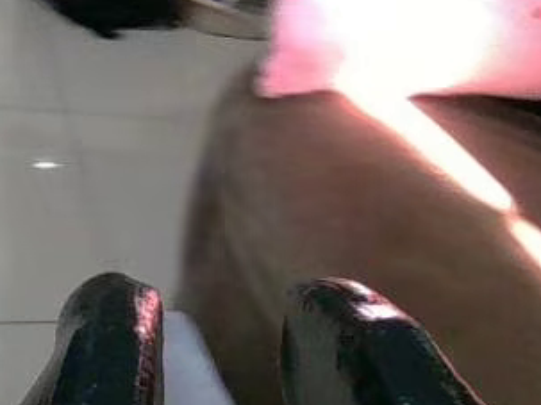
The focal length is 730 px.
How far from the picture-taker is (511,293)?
487 mm

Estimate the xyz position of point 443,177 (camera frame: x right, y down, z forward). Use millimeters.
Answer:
(129, -18, 581)

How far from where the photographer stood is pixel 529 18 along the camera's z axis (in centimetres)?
65.0

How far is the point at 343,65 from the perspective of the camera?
25.55 inches

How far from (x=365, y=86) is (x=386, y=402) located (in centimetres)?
60.3

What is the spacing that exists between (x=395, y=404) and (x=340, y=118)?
566 millimetres

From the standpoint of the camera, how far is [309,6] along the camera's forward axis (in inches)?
25.61

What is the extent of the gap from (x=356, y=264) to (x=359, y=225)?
1.54 inches

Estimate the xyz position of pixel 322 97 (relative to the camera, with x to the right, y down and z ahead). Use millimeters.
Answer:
(42, -90, 648)

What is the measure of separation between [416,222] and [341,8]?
0.720 ft

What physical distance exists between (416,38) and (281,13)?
0.384 feet

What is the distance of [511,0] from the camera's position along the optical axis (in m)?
0.65

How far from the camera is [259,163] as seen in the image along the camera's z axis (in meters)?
0.58

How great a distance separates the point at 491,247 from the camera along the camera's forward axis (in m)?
0.52

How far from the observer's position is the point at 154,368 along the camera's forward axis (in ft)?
0.23

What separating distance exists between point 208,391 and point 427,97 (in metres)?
0.34

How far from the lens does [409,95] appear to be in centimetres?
67.6

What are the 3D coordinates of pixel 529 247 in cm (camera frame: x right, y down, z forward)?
(17.6, 3.2, 53.3)
